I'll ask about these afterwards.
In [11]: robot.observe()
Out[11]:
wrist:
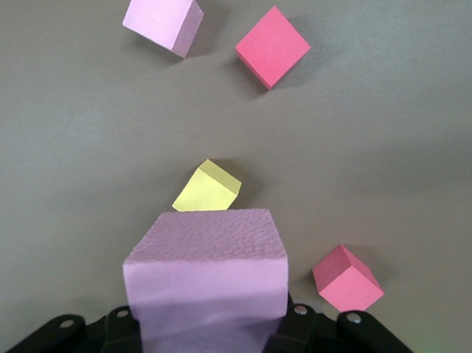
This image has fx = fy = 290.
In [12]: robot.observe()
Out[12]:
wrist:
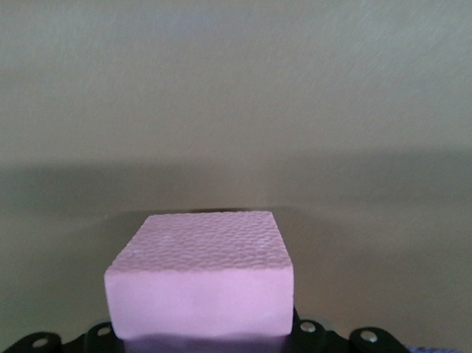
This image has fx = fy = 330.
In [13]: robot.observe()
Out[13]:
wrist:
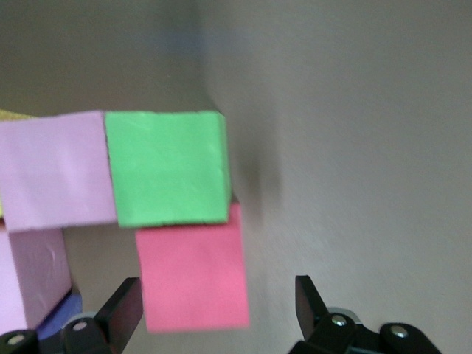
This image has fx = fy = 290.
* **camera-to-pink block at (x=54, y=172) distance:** 15.0cm
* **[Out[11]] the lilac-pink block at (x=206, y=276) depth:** 10.0cm
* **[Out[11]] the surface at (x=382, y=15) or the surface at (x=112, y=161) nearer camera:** the surface at (x=382, y=15)
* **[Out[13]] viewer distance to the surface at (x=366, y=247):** 22.1cm
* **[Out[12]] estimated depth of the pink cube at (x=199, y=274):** 9.9cm
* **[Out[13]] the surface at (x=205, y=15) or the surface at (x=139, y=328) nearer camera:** the surface at (x=205, y=15)
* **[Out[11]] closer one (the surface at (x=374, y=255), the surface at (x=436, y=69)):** the surface at (x=436, y=69)
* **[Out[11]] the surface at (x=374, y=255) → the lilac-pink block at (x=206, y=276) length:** 39.0cm
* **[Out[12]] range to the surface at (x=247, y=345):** 10.5cm
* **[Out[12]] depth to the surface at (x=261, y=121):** 18.2cm
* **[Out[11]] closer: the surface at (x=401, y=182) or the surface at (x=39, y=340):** the surface at (x=39, y=340)
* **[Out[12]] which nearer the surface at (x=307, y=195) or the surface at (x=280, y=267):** the surface at (x=280, y=267)
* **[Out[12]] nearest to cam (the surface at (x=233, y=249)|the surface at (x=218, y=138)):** the surface at (x=233, y=249)
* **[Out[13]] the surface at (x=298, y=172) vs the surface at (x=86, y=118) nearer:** the surface at (x=86, y=118)
